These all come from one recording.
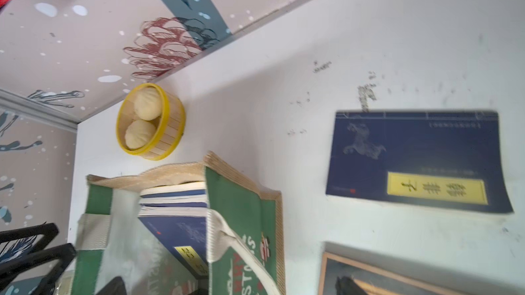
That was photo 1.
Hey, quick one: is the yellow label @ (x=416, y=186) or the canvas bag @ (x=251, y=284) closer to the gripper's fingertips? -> the canvas bag
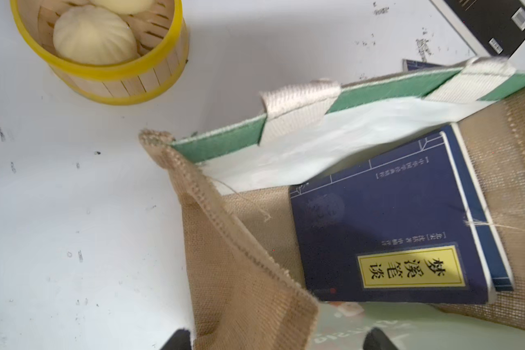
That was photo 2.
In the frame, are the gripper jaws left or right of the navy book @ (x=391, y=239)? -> left
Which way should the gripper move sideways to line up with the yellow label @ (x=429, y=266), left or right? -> right
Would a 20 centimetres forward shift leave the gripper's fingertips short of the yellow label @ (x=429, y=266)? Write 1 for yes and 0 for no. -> 0
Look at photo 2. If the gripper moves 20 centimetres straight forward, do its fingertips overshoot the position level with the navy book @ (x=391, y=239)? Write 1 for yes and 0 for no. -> 1
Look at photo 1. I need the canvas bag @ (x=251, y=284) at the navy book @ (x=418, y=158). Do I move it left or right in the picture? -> right
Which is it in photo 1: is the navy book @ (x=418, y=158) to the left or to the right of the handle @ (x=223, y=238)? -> right
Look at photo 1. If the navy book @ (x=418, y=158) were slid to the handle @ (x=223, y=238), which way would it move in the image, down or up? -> down
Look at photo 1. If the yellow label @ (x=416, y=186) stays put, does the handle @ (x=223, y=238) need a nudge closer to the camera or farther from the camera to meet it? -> farther
